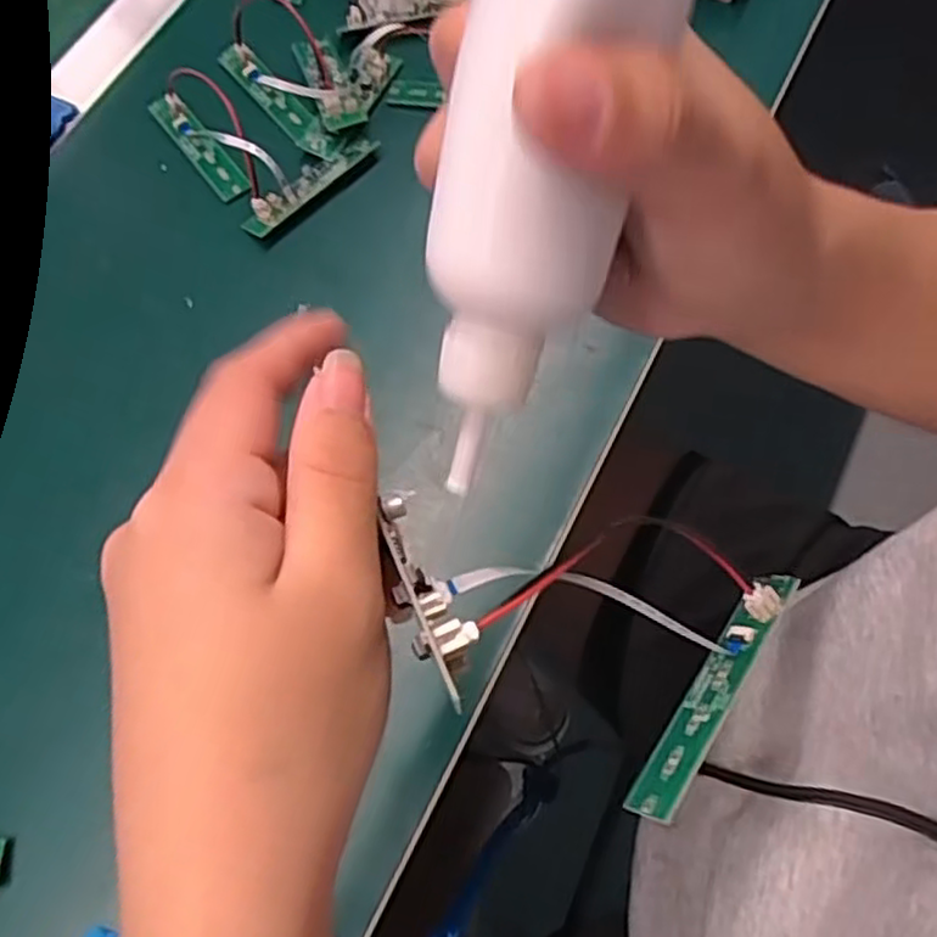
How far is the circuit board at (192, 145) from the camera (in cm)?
45.0
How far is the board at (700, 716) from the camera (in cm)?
24.0
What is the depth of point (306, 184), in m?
0.431
